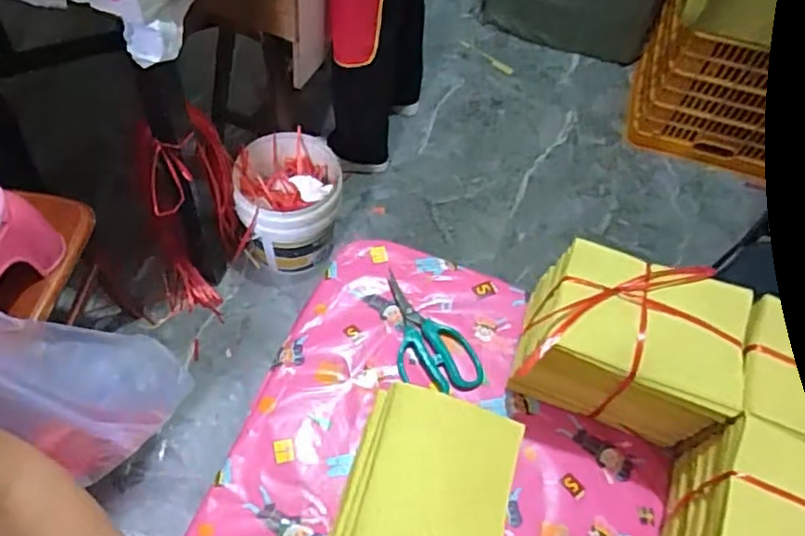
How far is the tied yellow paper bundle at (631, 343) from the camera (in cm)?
59.2
